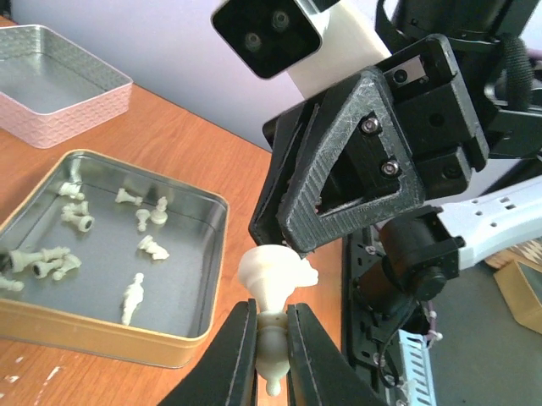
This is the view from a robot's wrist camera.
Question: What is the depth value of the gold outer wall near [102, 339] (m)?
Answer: 0.25

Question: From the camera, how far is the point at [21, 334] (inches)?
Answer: 10

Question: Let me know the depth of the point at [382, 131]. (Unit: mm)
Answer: 140

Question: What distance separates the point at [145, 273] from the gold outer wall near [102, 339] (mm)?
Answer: 92

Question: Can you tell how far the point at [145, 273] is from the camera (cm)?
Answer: 34

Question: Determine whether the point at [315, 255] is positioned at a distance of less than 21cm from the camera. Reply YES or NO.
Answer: NO

